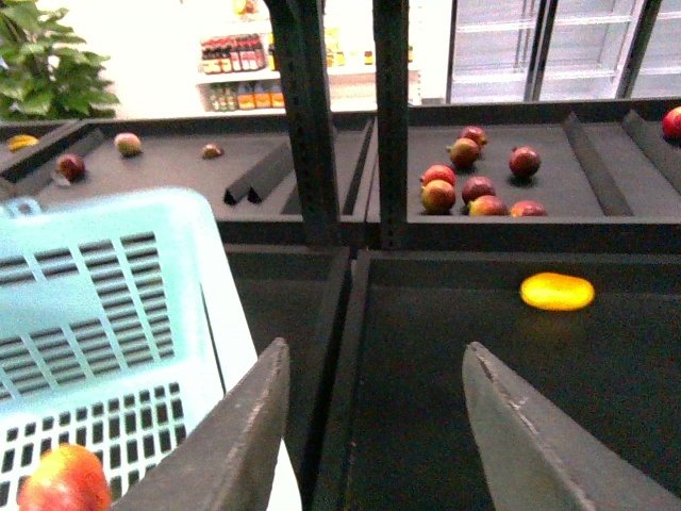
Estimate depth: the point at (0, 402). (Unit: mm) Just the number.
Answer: 371
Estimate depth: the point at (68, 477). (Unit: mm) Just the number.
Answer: 291
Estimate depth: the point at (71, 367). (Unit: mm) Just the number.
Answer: 378
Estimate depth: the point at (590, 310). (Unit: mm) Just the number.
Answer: 744
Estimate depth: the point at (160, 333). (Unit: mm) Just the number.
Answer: 393
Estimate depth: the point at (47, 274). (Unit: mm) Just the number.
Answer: 328
